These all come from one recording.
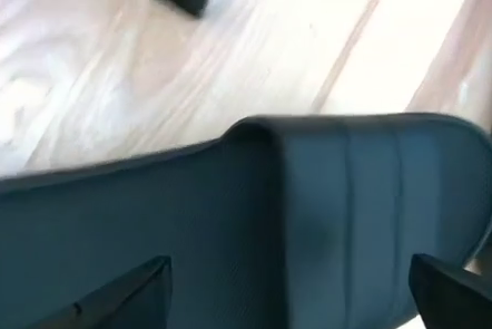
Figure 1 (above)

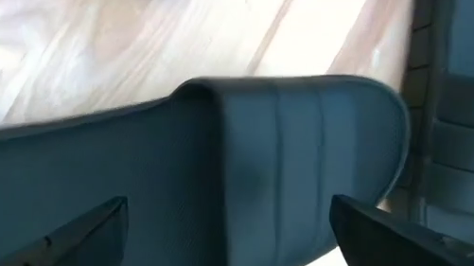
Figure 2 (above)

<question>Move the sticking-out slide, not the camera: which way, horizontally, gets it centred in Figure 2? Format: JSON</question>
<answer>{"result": "right"}</answer>
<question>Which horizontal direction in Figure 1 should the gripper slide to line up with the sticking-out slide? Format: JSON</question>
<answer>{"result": "left"}</answer>
